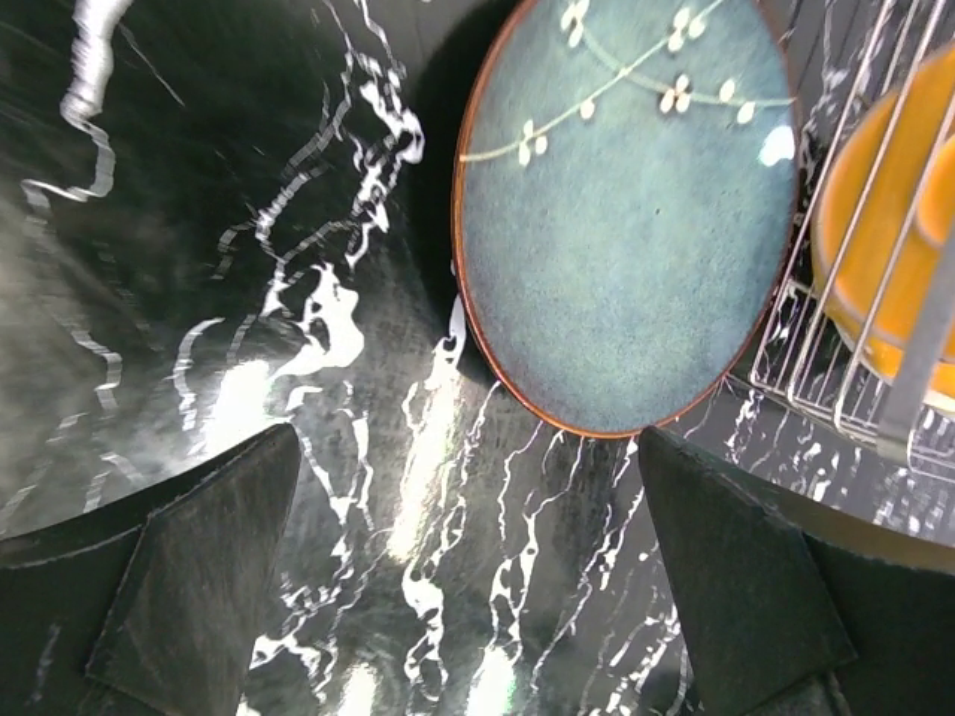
10cm forward along the gripper axis — would that still leave it short of the rack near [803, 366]? True or false?

true

how far ahead of the gripper tips is the teal plate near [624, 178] along its axis

about 15.6cm

How far across, left or right, is the teal plate from the jaws?

right: 6.8cm

Which side would I find the rack on relative to my fingers, left or right?

right

